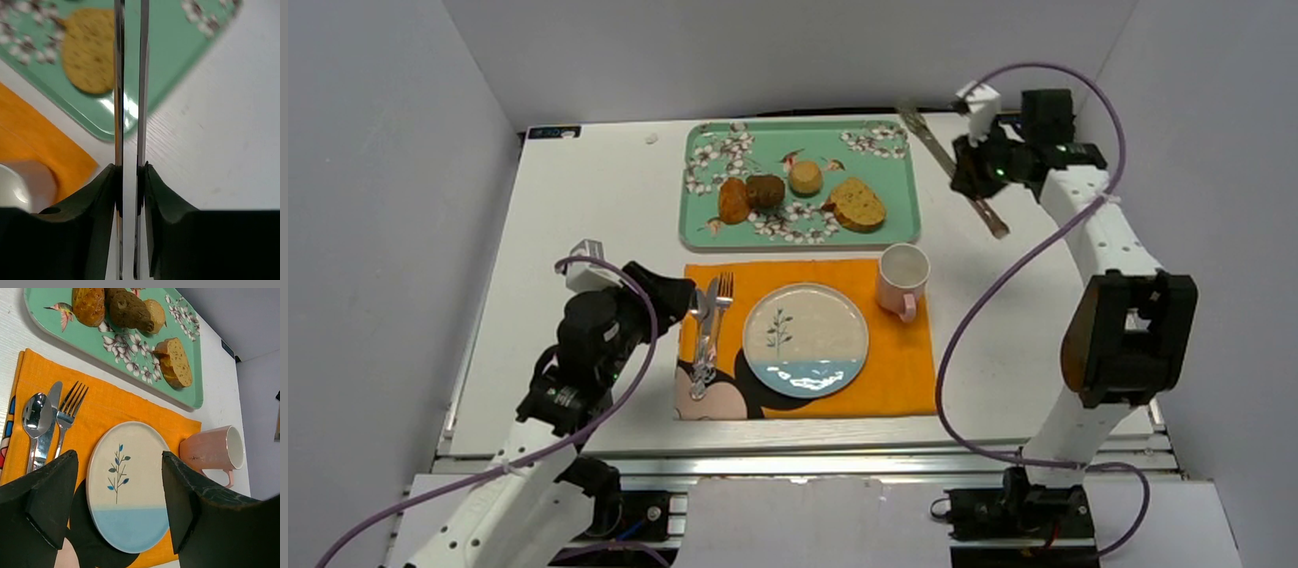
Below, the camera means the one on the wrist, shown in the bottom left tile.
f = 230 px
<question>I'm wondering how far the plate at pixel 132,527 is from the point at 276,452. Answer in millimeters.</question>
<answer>approximately 642 mm</answer>
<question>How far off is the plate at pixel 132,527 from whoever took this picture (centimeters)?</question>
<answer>approximately 35.3 cm</answer>
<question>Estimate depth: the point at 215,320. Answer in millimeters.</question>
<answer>approximately 765 mm</answer>
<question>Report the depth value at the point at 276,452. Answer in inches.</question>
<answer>approximately 30.9 in</answer>
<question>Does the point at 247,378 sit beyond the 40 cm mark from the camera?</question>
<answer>yes</answer>
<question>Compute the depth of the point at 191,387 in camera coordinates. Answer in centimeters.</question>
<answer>approximately 58.9 cm</answer>
